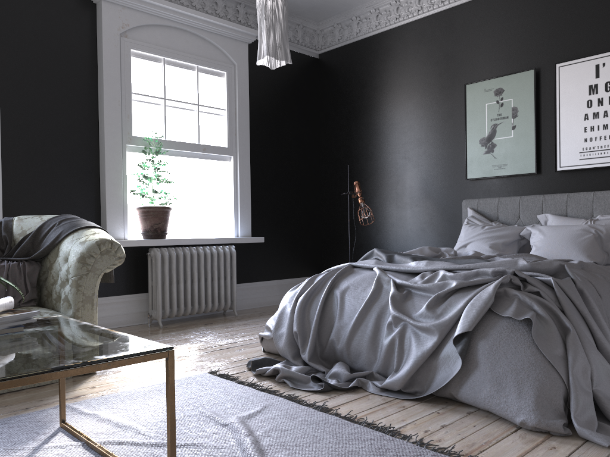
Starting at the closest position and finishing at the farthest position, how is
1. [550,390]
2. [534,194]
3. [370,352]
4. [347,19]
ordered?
1. [550,390]
2. [370,352]
3. [534,194]
4. [347,19]

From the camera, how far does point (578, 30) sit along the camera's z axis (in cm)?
511

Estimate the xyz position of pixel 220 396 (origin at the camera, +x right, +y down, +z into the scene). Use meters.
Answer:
(-0.49, 0.92, 3.10)

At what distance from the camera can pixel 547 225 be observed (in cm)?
482

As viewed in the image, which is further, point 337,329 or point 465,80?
point 465,80

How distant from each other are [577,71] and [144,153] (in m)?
4.35

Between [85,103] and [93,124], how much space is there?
0.21 meters

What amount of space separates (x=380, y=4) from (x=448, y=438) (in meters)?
5.77

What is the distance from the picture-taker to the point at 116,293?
551cm

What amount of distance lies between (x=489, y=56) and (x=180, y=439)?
512cm

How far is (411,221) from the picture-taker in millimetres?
6533

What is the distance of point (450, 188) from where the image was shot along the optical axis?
20.1 feet

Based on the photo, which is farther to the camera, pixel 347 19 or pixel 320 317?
pixel 347 19

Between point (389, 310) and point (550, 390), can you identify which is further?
point (389, 310)

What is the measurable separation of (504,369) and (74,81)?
4711 mm

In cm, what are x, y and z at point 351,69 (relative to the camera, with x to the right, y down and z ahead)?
(64, -230, 717)

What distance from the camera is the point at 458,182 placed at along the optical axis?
6.05 metres

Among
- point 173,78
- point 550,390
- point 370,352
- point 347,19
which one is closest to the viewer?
point 550,390

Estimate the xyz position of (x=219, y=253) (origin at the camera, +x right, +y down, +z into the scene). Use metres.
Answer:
(-0.97, 0.16, 5.99)

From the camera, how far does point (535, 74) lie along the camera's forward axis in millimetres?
5354

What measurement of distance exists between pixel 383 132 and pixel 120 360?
5.61 meters

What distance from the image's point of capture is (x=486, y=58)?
19.0 feet

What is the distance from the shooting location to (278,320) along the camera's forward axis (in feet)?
12.8
